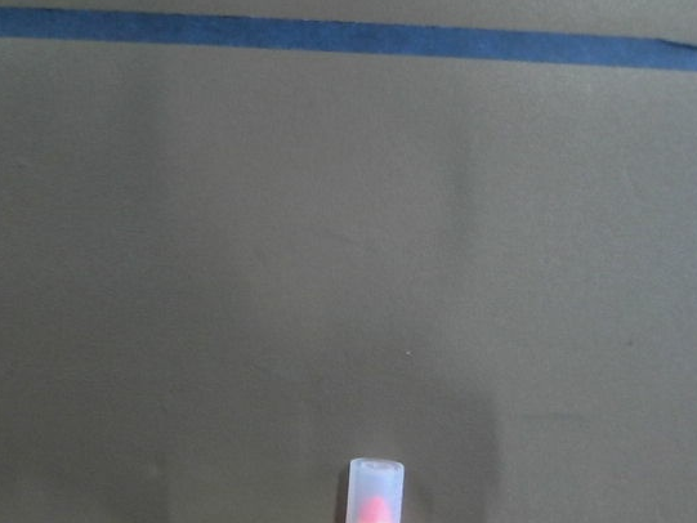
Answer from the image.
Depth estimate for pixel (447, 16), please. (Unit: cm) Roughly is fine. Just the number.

19

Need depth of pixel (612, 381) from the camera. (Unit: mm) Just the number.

181

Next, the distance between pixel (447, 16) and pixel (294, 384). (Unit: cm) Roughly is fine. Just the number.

13

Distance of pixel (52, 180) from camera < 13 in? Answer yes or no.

Yes

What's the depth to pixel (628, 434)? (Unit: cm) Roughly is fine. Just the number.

18

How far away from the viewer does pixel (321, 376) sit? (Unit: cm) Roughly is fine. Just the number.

18

